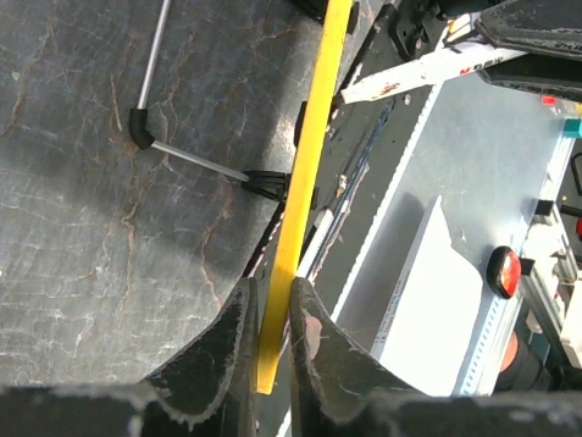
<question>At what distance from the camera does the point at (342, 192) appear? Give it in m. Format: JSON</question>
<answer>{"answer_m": 0.491}</answer>
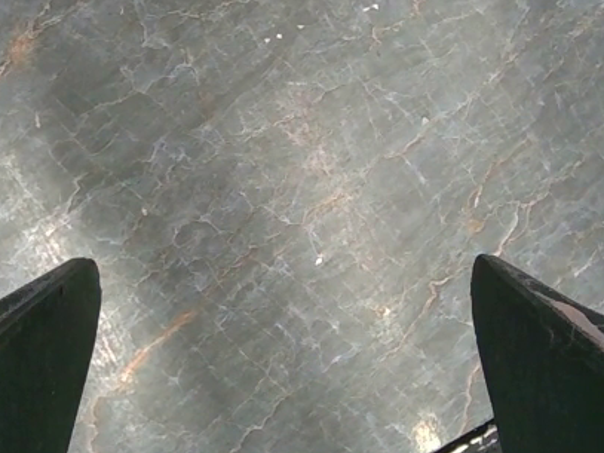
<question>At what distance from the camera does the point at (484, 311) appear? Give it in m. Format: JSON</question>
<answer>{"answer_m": 0.139}</answer>
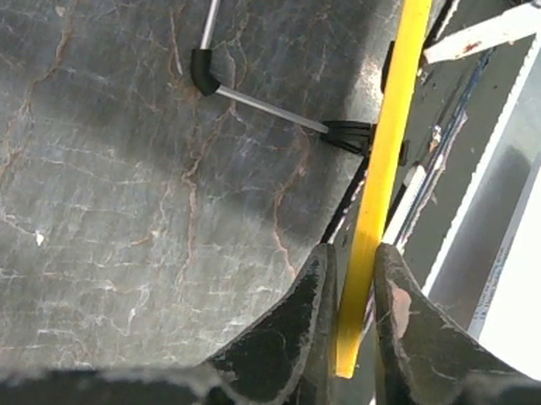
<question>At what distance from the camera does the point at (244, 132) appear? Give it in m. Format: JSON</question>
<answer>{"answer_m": 0.364}</answer>
